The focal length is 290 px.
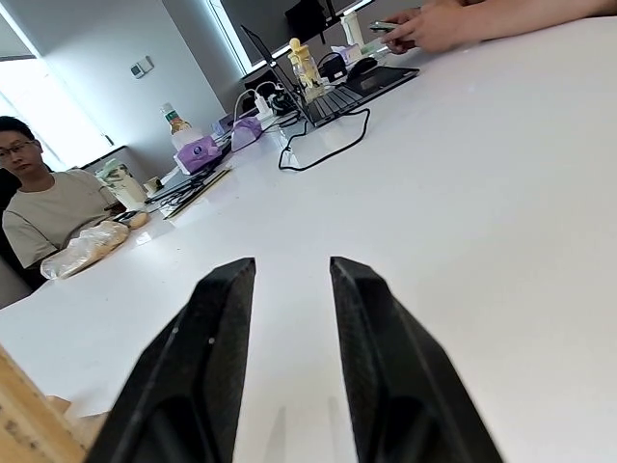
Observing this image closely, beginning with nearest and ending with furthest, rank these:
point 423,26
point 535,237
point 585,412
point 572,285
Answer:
point 585,412 < point 572,285 < point 535,237 < point 423,26

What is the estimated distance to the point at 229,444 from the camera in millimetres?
70

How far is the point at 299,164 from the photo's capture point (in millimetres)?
509

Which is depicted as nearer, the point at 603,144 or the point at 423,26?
the point at 603,144

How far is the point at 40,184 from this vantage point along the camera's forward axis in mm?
1137

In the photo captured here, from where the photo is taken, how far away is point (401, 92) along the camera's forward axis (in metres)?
0.57

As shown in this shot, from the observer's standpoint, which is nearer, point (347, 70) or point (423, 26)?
point (423, 26)

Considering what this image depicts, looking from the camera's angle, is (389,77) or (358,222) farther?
(389,77)

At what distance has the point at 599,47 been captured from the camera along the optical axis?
1.085ft

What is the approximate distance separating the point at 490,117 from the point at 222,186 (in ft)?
1.66

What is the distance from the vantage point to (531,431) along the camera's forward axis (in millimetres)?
107

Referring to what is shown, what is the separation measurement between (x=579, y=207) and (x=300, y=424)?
0.665 feet

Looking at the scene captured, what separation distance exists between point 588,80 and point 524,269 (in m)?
0.27

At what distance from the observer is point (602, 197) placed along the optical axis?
172 millimetres

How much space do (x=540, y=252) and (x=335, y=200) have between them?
205 mm

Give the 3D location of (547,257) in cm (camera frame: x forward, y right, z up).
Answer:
(15.8, 13.4, -0.5)

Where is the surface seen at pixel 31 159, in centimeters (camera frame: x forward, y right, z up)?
(107.5, -99.0, 33.0)

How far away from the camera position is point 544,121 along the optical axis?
10.36 inches

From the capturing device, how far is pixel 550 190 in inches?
7.67

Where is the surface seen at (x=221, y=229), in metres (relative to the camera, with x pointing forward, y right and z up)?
(0.435, -0.116, 0.029)

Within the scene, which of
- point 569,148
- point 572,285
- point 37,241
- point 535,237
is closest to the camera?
point 572,285

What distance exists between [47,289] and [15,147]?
76.3 cm

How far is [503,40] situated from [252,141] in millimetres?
647
